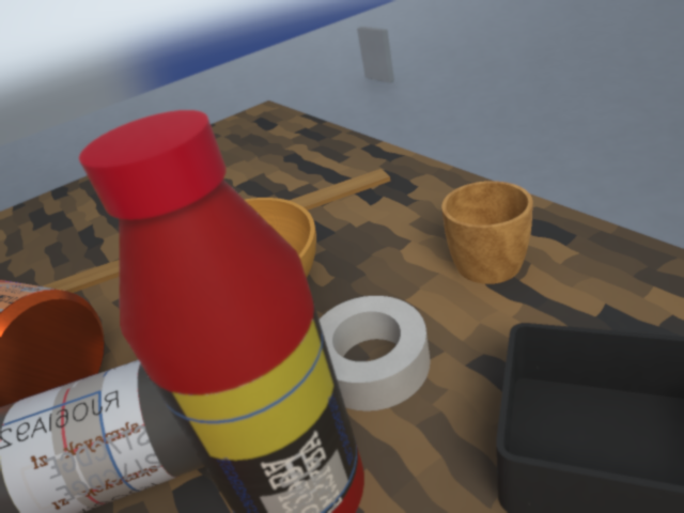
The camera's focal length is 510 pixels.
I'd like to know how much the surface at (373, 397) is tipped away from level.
Approx. 90°.
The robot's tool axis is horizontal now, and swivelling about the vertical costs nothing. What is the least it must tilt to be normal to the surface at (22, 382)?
Approx. 0°.
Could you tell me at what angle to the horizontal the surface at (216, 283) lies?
Approx. 66°.
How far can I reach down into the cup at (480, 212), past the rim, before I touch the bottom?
Approx. 0.033 m.
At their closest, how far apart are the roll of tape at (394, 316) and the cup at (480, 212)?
Approx. 0.044 m.
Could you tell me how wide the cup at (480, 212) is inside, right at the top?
Approx. 0.041 m.
